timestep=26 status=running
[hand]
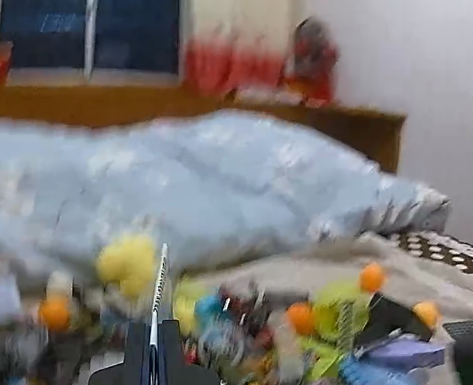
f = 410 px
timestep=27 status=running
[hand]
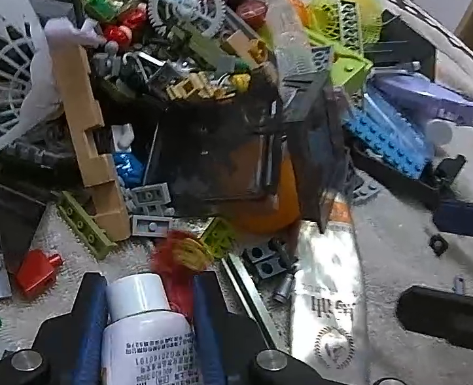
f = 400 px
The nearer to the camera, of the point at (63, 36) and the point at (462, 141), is the point at (63, 36).
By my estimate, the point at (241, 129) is 16 centimetres from the camera.
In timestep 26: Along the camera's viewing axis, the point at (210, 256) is 64 centimetres out.
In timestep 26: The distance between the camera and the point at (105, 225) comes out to 60 centimetres.
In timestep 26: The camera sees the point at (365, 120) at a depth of 242 centimetres.
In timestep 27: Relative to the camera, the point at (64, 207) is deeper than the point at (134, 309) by 4 centimetres.
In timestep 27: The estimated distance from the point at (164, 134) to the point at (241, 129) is 4 centimetres.
